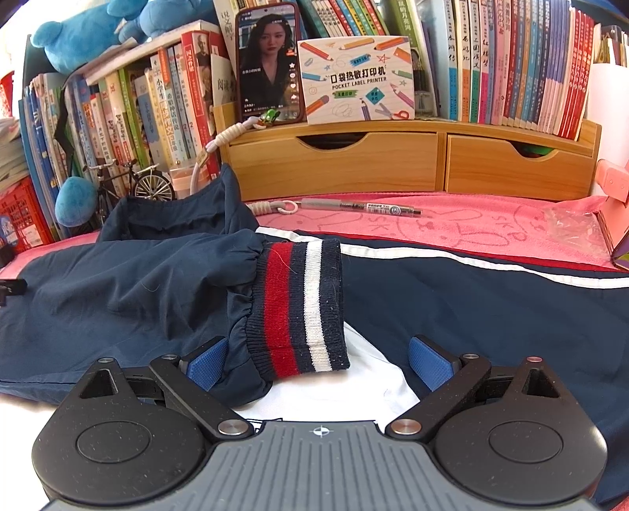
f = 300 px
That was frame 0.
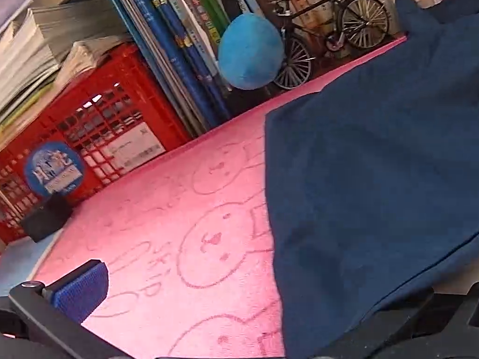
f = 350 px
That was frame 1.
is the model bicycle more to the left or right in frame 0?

left

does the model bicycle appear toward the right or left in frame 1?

right

